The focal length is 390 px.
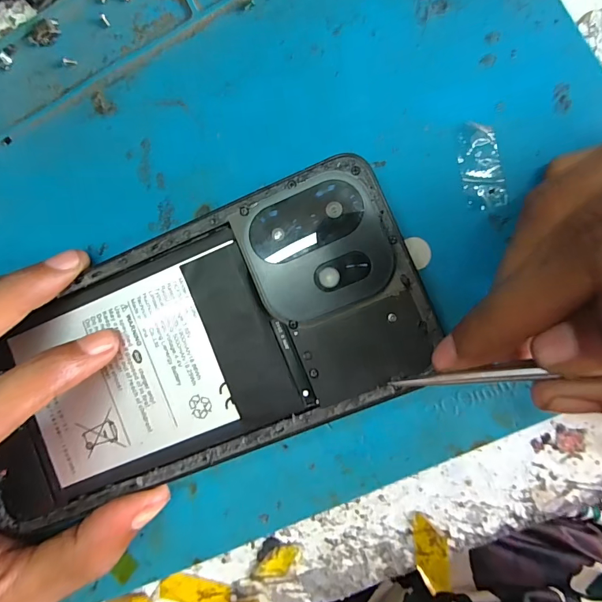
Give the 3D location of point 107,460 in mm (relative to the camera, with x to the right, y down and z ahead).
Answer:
(-64, 52, 138)

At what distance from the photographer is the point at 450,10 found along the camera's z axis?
11.3 cm

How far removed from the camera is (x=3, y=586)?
131 mm

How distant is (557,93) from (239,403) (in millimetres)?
137

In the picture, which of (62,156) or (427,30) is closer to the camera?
(427,30)

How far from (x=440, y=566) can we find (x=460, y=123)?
140 mm

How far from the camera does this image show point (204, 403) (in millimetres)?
131

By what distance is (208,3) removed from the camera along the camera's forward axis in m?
0.122

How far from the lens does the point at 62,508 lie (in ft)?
0.464

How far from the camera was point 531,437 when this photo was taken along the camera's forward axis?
12.6 cm

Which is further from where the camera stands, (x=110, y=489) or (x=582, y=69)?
(x=110, y=489)

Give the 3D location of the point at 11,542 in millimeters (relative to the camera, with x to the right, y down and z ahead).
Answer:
(-97, 80, 144)

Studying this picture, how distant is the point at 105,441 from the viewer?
137 millimetres

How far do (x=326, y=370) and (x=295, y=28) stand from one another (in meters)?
0.112

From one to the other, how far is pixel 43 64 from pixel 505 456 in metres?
0.206

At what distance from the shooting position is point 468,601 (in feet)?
1.028

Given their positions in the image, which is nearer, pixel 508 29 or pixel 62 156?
pixel 508 29

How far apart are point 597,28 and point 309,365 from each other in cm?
13.6

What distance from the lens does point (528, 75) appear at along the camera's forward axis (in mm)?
112

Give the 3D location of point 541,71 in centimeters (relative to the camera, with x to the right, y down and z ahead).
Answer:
(7.4, -7.1, 11.1)

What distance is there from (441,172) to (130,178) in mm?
106
